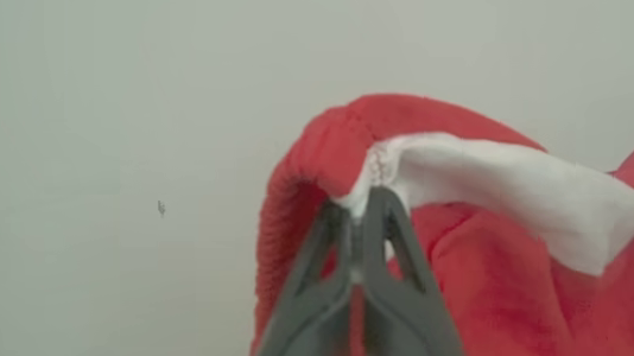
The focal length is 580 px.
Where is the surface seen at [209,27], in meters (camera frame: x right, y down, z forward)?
(-0.062, -0.087, 0.338)

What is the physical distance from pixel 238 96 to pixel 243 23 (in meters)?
0.044

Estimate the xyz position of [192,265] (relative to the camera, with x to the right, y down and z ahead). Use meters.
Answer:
(-0.081, 0.057, 0.376)

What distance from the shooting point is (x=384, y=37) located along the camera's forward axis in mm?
391

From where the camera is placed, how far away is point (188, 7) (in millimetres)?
330

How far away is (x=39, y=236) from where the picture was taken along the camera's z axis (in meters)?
0.328

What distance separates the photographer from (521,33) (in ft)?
1.455

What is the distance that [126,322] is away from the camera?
1.197ft

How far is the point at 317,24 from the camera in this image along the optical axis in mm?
367

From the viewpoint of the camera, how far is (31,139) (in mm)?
313

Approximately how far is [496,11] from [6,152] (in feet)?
1.113

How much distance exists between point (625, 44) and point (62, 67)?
45.4 cm

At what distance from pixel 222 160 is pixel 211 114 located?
0.100 ft

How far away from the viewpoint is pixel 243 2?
0.342m

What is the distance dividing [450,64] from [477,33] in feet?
0.105

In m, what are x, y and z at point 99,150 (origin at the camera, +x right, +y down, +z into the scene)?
(-0.123, -0.016, 0.331)

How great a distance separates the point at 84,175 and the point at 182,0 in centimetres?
11.3

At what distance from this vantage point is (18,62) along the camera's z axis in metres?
0.300
